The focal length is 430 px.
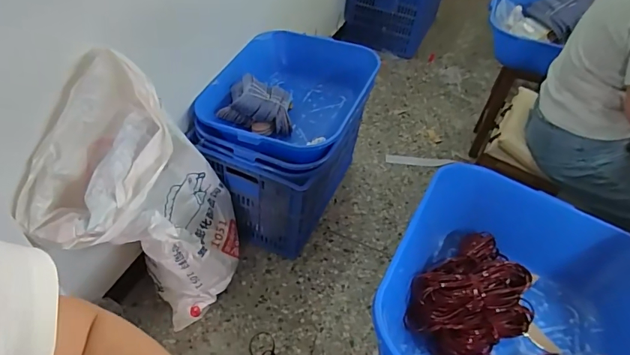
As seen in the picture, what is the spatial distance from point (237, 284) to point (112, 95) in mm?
848

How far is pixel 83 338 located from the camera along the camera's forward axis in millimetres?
334

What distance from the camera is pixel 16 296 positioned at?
0.261 m

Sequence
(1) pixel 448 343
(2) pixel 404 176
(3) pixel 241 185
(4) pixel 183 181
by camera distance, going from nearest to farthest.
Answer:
1. (1) pixel 448 343
2. (4) pixel 183 181
3. (3) pixel 241 185
4. (2) pixel 404 176

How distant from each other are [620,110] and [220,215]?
46.71 inches

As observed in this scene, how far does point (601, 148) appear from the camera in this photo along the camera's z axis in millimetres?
1224

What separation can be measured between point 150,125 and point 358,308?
0.962 m

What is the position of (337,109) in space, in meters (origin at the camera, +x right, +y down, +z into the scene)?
(0.086, -0.275, 1.745)

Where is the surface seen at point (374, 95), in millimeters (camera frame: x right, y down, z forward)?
(344, -486, 2586)

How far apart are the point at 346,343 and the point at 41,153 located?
1.078 meters

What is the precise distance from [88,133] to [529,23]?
6.124ft

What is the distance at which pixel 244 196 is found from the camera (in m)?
1.515

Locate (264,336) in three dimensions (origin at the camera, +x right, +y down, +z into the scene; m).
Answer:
(-0.174, 0.533, 1.433)

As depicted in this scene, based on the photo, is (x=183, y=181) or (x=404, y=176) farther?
(x=404, y=176)

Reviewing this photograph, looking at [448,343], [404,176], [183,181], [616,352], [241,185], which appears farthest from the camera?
[404,176]

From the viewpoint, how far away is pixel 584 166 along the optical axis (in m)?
1.257

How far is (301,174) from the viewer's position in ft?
4.546

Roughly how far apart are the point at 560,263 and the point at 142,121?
3.494ft

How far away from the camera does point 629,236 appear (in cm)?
99.2

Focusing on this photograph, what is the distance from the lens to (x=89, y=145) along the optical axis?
1000 mm

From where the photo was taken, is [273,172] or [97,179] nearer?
[97,179]

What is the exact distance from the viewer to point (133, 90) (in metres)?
1.000
